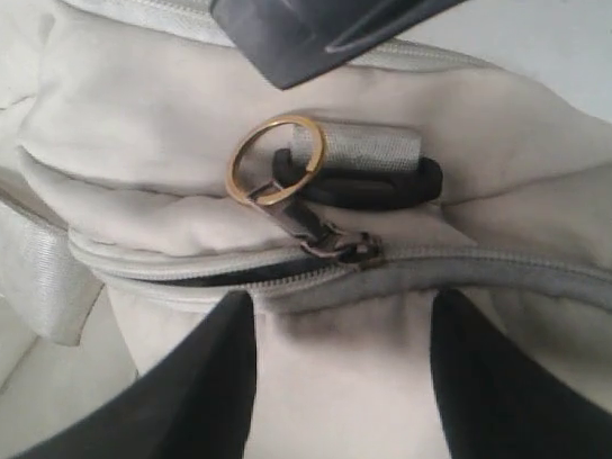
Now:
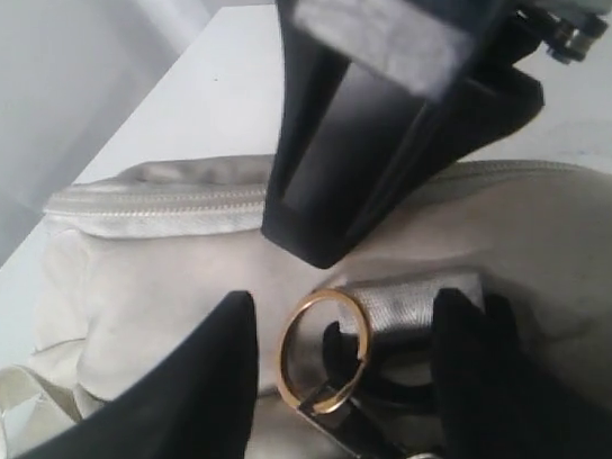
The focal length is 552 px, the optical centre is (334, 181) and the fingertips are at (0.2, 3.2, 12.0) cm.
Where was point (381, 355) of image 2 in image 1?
[325, 175]
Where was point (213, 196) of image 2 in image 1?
[197, 0]
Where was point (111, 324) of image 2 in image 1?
[70, 95]
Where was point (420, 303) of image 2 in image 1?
[367, 146]
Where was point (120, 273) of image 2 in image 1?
[88, 49]
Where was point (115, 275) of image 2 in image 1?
[82, 48]
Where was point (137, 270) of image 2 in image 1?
[106, 50]
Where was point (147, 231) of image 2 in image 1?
[124, 15]
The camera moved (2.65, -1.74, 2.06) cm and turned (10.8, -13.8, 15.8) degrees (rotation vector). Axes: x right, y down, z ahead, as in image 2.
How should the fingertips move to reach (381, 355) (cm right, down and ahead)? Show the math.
Match in image 1: (325, 175)
Lens distortion: small
With the camera's turn undone = (325, 175) rotated by (-10.8, 13.8, -15.8) degrees = (473, 264)
Disparity in x = 473 - 381 = 92 px
Pixels from centre = 473 - 334 = 139 px
Depth = (focal length * move right - pixels from centre * move ahead) / disparity = (552 * 2.65 - 139 * 2.06) / 92 = (1462.8 - 286.34) / 92 = 1176.46 / 92 = 12.8 cm
Right of the camera = (x - centre x) * depth / focal length = (381 - 334) * 12.8 / 552 = 1.1 cm
Down from the camera = (y - centre y) * depth / focal length = (355 - 181) * 12.8 / 552 = 4.0 cm
From the fingertips = (right, down, depth) - fingertips = (1.1, 4.0, 12.8) - (0.2, 3.2, 12.0) = (0.9, 0.8, 0.8) cm
Between the fingers? yes
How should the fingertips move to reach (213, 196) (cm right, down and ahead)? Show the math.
Match in image 1: (197, 0)
Lens distortion: small
With the camera's turn undone = (197, 0) rotated by (-10.8, 13.8, -15.8) degrees = (307, 136)
Disparity in x = 307 - 213 = 94 px
Pixels from centre = 307 - 334 = -27 px
Depth = (focal length * move right - pixels from centre * move ahead) / disparity = (552 * 2.65 - (-27) * 2.06) / 94 = (1462.8 - (-55.62)) / 94 = 1518.42 / 94 = 16.2 cm
Right of the camera = (x - centre x) * depth / focal length = (213 - 334) * 16.2 / 552 = -3.6 cm
Down from the camera = (y - centre y) * depth / focal length = (196 - 181) * 16.2 / 552 = 0.4 cm
From the fingertips = (right, down, depth) - fingertips = (-3.6, 0.4, 16.2) - (0.2, 3.2, 12.0) = (-3.8, -2.8, 4.2) cm
Between the fingers? no
